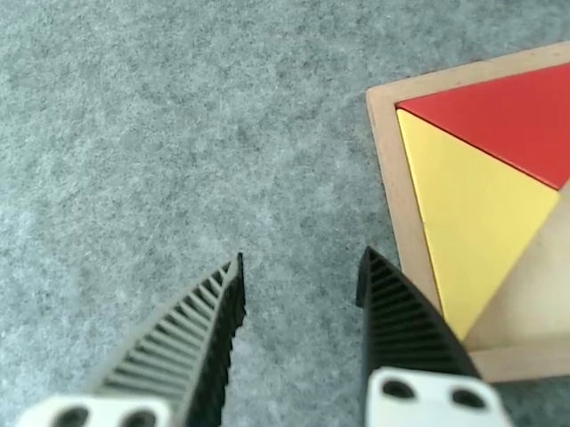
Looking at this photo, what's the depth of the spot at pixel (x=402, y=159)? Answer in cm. approx. 16.5 cm
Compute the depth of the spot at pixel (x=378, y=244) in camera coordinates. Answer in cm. approx. 16.4 cm
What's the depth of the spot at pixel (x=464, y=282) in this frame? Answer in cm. approx. 15.0 cm
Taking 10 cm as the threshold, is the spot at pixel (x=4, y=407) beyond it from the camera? yes
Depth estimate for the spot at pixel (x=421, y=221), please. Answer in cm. approx. 15.8 cm
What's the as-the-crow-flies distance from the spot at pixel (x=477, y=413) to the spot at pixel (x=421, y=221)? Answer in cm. approx. 9.6 cm
